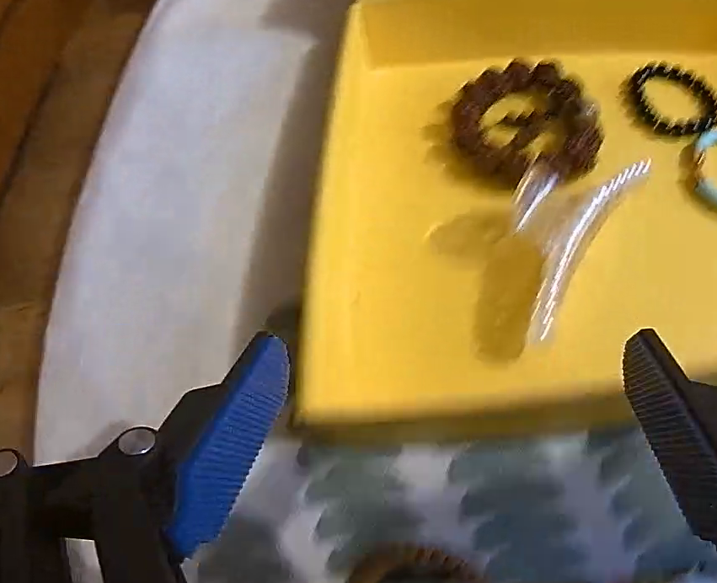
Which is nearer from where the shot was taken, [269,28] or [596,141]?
[596,141]

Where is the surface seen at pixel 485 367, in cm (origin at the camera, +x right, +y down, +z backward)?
(5.5, 3.5, -22.5)

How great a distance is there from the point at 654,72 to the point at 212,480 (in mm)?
340

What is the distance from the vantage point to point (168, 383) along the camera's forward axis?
0.829ft

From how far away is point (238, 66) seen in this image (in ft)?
1.124

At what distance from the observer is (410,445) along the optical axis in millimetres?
225

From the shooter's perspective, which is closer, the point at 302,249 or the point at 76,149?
the point at 302,249

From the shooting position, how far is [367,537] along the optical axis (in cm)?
21.0

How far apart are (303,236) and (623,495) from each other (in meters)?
0.203

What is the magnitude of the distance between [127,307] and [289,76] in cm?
18.1

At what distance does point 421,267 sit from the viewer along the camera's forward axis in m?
0.255

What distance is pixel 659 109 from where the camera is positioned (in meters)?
0.271

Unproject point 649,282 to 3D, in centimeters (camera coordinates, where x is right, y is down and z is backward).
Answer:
(13.9, 0.0, -22.3)

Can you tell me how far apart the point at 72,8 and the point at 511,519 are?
4.867ft

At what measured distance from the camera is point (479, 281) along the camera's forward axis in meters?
0.245

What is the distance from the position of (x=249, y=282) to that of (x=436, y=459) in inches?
4.97

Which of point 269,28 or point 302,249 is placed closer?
point 302,249

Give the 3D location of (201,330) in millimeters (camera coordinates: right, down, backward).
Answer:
(-81, 22, -260)

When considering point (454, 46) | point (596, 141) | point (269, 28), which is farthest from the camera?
point (269, 28)

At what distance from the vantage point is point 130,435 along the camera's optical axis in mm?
84

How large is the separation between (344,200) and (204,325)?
9.7cm

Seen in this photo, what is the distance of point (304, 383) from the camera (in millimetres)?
182

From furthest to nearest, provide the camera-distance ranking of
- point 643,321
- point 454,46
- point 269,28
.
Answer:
point 269,28 > point 454,46 > point 643,321
